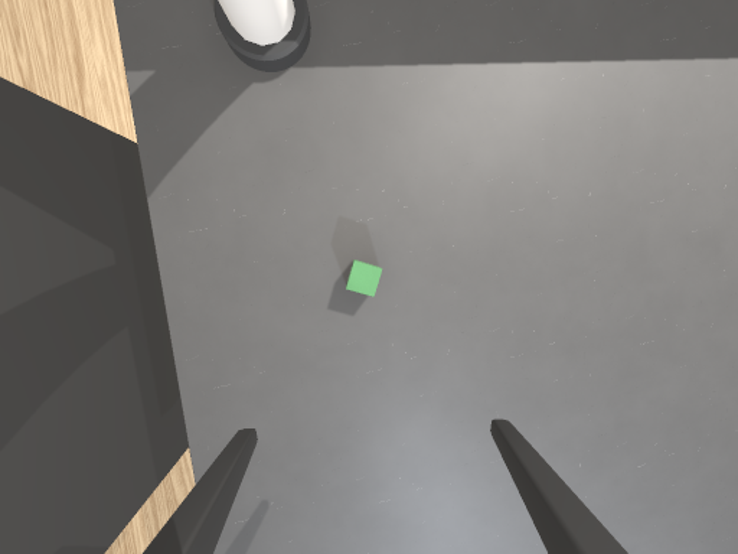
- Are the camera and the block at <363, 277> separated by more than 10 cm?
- Yes
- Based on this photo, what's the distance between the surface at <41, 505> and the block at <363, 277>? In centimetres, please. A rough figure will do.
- 61 cm
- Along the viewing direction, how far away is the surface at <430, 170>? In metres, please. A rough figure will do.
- 0.30 m
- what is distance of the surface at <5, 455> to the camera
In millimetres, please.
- 358 mm
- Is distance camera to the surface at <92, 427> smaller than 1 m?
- Yes
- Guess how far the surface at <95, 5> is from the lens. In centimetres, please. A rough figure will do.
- 101 cm
